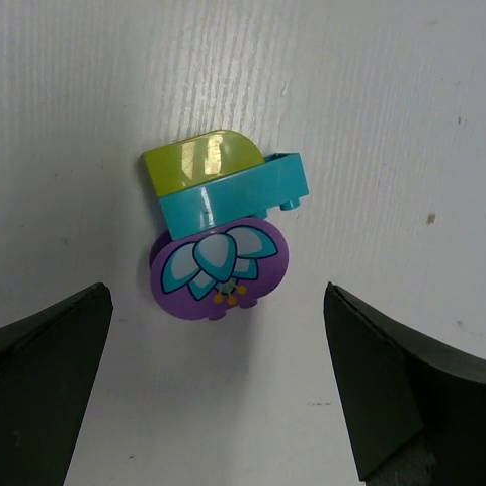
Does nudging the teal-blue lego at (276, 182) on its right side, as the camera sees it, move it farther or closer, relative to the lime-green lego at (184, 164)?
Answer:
Closer.
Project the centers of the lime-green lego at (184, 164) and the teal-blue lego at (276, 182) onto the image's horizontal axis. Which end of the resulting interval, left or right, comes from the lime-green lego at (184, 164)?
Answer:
Left.
